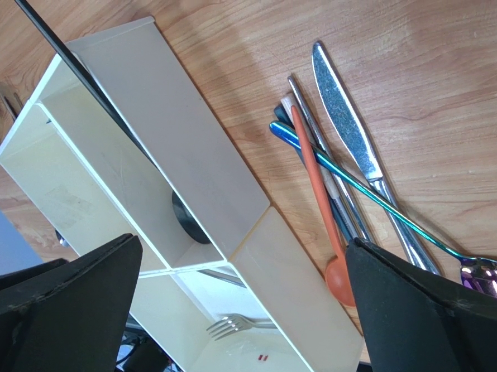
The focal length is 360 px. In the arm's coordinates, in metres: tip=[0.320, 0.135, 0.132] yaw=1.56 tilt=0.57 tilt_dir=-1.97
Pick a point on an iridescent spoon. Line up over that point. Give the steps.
Iridescent spoon: pixel (489, 276)
Going straight down, the gripper lands at: (336, 126)
Error right in the picture ≈ 0.113 m
Error up in the picture ≈ -0.071 m
Picture right, in the arm's axes = (cos(yaw), sin(yaw)) = (cos(1.56), sin(1.56)) = (0.011, 1.000)
Picture up, in the arm's axes = (-sin(yaw), cos(yaw)) = (-1.000, 0.011)
Move = error right · picture right + error up · picture up = 0.113 · (0.011, 1.000) + (-0.071) · (-1.000, 0.011) = (0.072, 0.112) m
New position = tip + move = (0.320, 0.135) + (0.072, 0.112) = (0.392, 0.247) m
Distance to move = √(0.072² + 0.112²) = 0.133 m
Lined up already (within 0.02 m)? 0.133 ≥ 0.02, so no
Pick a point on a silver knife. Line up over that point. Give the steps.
Silver knife: pixel (352, 133)
Going straight down, the gripper lands at: (336, 126)
Error right in the picture ≈ 0.011 m
Error up in the picture ≈ -0.002 m
Picture right, in the arm's axes = (cos(yaw), sin(yaw)) = (cos(1.56), sin(1.56)) = (0.011, 1.000)
Picture up, in the arm's axes = (-sin(yaw), cos(yaw)) = (-1.000, 0.011)
Move = error right · picture right + error up · picture up = 0.011 · (0.011, 1.000) + (-0.002) · (-1.000, 0.011) = (0.002, 0.011) m
New position = tip + move = (0.320, 0.135) + (0.002, 0.011) = (0.322, 0.146) m
Distance to move = √(0.002² + 0.011²) = 0.011 m
Lined up already (within 0.02 m)? 0.011 < 0.02, so yes
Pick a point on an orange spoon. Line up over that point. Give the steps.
Orange spoon: pixel (335, 274)
Going straight down, the gripper lands at: (336, 126)
Error right in the picture ≈ 0.020 m
Error up in the picture ≈ -0.125 m
Picture right, in the arm's axes = (cos(yaw), sin(yaw)) = (cos(1.56), sin(1.56)) = (0.011, 1.000)
Picture up, in the arm's axes = (-sin(yaw), cos(yaw)) = (-1.000, 0.011)
Move = error right · picture right + error up · picture up = 0.020 · (0.011, 1.000) + (-0.125) · (-1.000, 0.011) = (0.125, 0.019) m
New position = tip + move = (0.320, 0.135) + (0.125, 0.019) = (0.445, 0.154) m
Distance to move = √(0.125² + 0.019²) = 0.126 m
Lined up already (within 0.02 m)? 0.126 ≥ 0.02, so no
